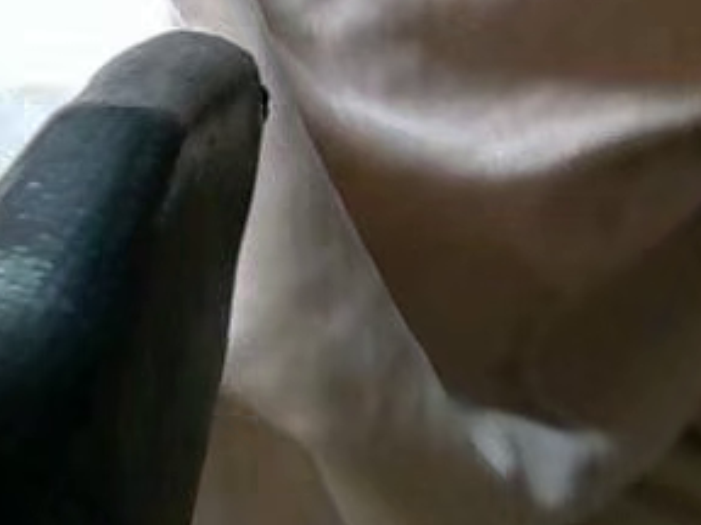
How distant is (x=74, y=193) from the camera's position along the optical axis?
0.217 feet

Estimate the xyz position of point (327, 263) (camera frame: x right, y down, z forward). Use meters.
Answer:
(-0.003, 0.000, 0.129)

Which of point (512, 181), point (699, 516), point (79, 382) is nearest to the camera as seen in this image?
point (79, 382)

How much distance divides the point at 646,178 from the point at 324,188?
6.9 cm

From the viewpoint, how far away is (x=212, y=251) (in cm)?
8.4

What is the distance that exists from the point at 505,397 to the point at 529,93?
0.06m

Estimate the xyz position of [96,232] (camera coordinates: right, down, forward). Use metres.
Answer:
(-0.016, -0.002, 0.064)

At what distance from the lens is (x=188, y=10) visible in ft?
0.47

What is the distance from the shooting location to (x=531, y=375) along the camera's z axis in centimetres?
18.5

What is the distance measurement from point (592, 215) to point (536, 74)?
2.9 cm

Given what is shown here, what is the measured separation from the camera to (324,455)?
0.13 m

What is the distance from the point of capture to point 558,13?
15.2cm

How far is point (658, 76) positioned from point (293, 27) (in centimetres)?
6.2

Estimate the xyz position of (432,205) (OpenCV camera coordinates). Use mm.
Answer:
(13, -9, 153)

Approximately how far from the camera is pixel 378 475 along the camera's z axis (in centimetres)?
13.9

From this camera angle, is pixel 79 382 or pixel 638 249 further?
pixel 638 249

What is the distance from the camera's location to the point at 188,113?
0.251 ft

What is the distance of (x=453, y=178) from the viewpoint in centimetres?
15.1

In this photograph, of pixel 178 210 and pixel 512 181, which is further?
pixel 512 181

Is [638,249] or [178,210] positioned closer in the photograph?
[178,210]

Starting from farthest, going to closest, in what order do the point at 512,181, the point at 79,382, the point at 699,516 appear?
1. the point at 699,516
2. the point at 512,181
3. the point at 79,382

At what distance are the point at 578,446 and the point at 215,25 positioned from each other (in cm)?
10.3
